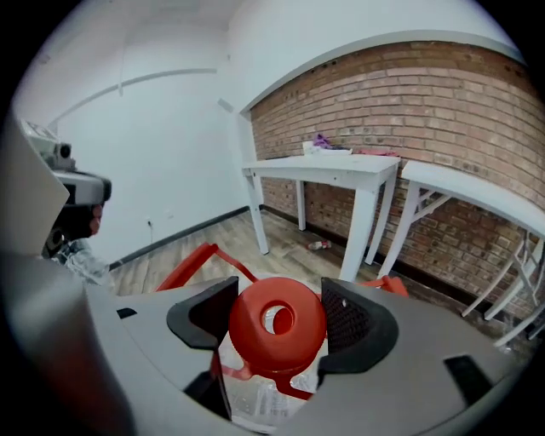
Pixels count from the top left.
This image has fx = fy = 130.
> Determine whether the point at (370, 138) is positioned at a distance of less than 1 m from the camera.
yes
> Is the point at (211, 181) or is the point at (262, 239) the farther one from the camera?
the point at (211, 181)
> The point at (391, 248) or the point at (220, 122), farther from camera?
the point at (220, 122)
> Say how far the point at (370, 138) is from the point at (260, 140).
approximately 1.26 m
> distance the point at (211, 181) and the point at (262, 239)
approximately 1.11 m
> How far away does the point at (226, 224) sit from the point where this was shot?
approximately 1.70 m
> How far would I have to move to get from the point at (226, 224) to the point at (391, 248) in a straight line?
approximately 1.75 m
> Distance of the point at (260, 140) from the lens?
approximately 1.47 m
